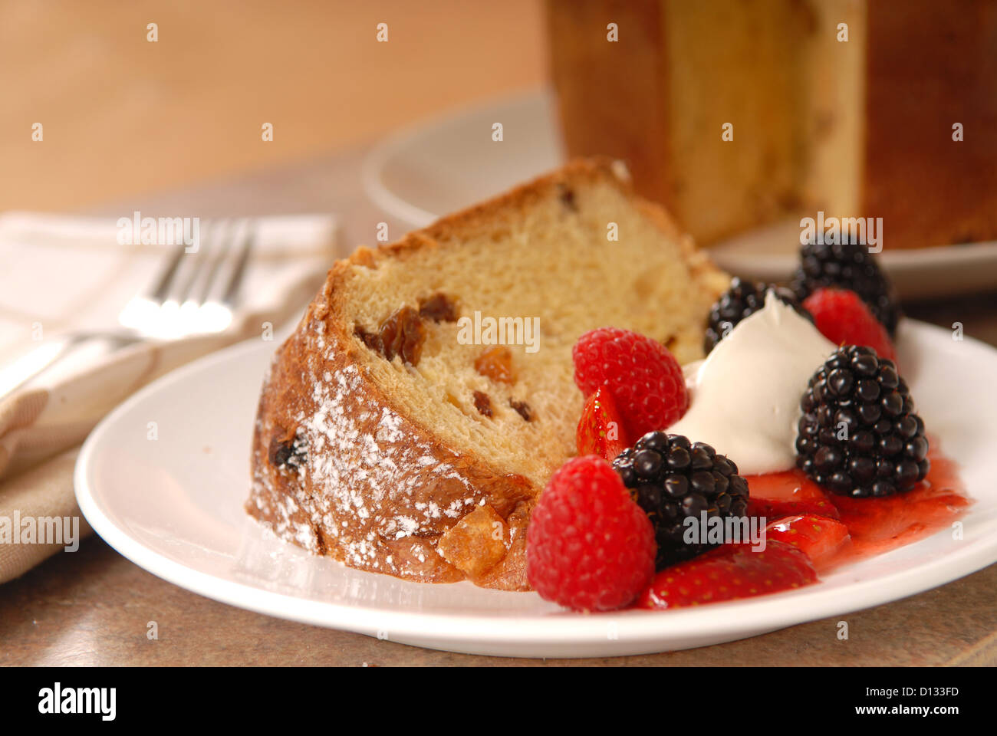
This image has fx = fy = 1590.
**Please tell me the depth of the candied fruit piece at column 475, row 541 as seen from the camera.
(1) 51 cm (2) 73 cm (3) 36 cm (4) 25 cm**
4

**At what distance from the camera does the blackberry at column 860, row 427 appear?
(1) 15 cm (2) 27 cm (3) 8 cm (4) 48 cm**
2

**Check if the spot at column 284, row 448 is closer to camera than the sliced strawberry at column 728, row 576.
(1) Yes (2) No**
2

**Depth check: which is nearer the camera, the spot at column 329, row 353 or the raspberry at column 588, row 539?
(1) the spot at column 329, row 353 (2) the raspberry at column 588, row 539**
2

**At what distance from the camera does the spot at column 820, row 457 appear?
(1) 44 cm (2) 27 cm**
2

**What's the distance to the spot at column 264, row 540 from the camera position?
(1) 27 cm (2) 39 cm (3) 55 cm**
1

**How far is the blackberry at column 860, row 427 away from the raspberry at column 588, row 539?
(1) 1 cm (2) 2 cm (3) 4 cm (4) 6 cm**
4

